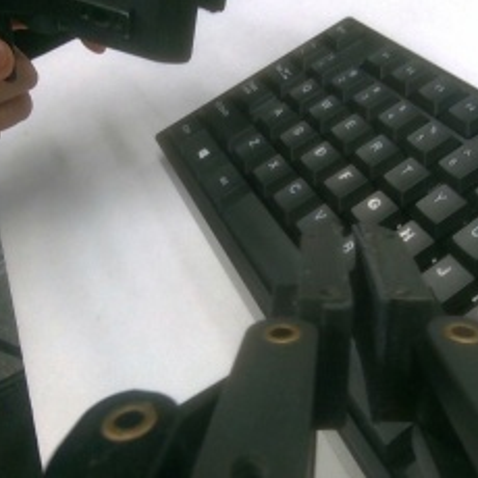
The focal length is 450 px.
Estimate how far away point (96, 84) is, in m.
0.31
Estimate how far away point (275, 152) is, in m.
0.20
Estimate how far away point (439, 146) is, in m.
0.17
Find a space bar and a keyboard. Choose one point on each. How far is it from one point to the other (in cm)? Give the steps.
Space bar: pixel (262, 242), depth ≈ 17.3 cm
Keyboard: pixel (352, 138), depth ≈ 18.9 cm
Gap across the image ≈ 5.6 cm
Depth gap = 18.9 − 17.3 = 1.6 cm
Total distance = √(gap across the image² + depth gap²) = √(5.6² + 1.6²) = 5.8 cm
